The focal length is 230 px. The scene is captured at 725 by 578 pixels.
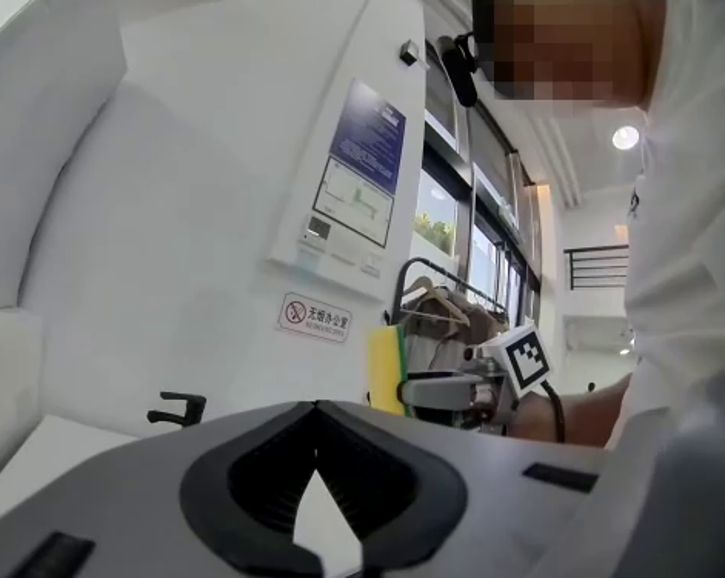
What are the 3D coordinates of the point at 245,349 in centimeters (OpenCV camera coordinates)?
(-31.4, 17.1, 56.8)

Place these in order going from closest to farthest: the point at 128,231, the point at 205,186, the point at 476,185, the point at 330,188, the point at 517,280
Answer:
the point at 128,231 < the point at 205,186 < the point at 330,188 < the point at 476,185 < the point at 517,280

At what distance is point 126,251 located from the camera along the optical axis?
371 millimetres

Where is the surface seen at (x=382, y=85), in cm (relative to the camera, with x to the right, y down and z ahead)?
(13.7, -95.2, 89.3)

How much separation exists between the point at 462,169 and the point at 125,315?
225.4 centimetres

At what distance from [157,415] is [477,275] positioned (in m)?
2.326

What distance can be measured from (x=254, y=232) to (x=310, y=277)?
0.705ft

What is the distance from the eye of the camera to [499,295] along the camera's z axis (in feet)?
7.542

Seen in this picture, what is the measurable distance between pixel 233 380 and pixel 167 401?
186 mm

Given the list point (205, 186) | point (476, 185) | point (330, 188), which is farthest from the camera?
point (476, 185)

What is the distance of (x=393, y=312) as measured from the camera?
85.2 cm

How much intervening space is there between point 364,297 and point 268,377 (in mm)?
417

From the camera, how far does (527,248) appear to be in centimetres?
286.9

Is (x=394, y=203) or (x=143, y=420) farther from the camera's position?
(x=394, y=203)

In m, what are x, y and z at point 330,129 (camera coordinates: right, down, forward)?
(-0.092, -0.553, 0.703)

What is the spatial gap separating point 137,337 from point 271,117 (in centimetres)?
76.2

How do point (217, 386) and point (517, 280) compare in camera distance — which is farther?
point (517, 280)

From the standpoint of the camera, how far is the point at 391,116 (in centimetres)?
90.0

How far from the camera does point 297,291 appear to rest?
0.671m

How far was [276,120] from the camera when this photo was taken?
0.614m

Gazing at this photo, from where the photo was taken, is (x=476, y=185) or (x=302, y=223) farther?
(x=476, y=185)

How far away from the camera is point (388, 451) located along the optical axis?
0.069 metres

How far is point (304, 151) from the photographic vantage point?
677 millimetres
